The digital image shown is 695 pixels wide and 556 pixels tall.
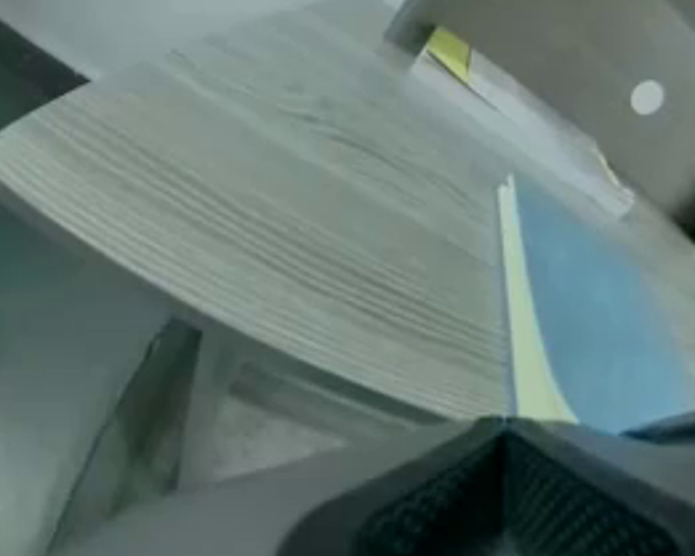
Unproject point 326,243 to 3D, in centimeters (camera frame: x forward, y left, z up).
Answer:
(15.8, 0.8, 1.3)

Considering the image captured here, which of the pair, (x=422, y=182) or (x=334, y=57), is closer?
(x=422, y=182)

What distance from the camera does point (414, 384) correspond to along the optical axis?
135 mm

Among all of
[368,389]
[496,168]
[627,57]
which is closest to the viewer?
[368,389]

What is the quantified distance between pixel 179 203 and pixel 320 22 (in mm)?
228

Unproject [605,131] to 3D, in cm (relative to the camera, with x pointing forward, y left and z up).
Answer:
(43.7, -33.6, 19.7)

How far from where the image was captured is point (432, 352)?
146 millimetres

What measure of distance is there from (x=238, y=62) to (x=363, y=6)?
240 mm

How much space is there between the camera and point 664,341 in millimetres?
221

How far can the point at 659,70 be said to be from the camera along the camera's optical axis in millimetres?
355

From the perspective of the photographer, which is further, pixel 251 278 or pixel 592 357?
pixel 592 357

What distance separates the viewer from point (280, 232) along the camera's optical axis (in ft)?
0.498

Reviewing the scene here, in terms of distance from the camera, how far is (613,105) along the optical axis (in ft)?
1.341

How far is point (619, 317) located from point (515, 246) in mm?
88

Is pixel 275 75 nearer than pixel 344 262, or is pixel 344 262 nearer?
pixel 344 262

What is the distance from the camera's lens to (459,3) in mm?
393

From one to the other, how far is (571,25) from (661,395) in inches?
16.75

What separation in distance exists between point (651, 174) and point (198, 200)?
22.90 inches

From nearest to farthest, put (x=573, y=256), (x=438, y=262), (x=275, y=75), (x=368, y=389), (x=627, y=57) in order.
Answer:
(x=368, y=389), (x=438, y=262), (x=275, y=75), (x=573, y=256), (x=627, y=57)

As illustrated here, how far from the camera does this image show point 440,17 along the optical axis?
411mm

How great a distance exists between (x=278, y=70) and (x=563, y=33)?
0.370 meters

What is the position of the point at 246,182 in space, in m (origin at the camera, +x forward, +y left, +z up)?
(0.160, 0.040, 0.036)

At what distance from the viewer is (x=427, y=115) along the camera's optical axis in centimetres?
27.0
